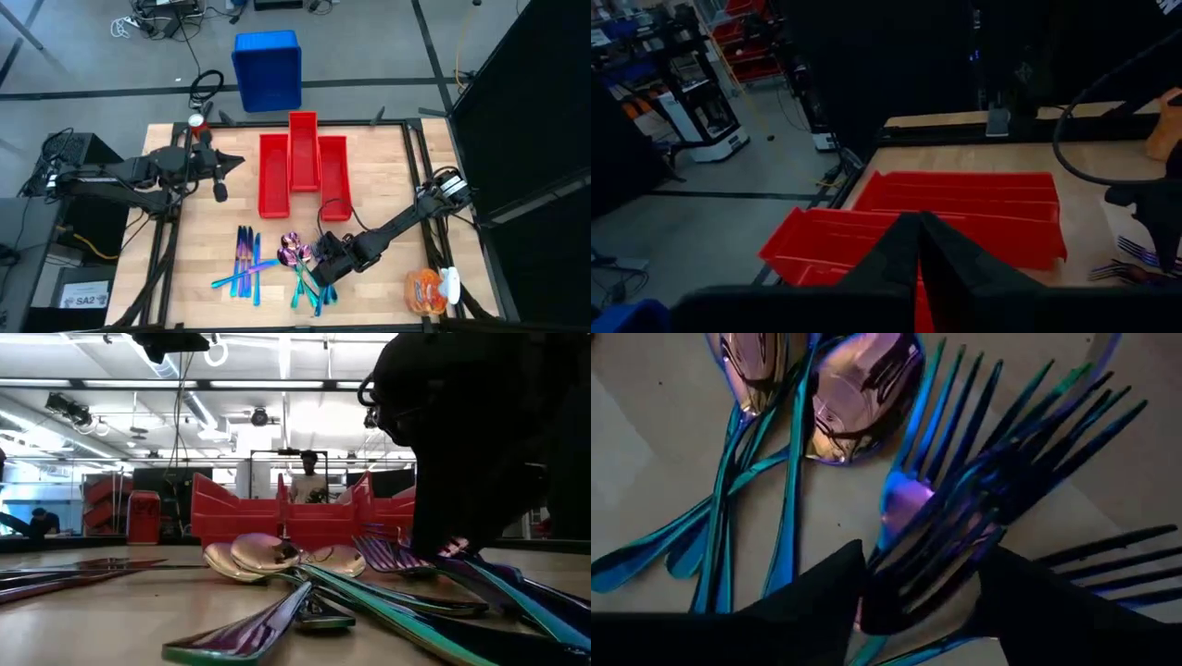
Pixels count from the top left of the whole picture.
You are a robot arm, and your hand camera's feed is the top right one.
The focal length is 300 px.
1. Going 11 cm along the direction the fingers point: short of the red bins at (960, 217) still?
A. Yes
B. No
A
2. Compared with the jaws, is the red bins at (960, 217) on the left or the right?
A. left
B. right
B
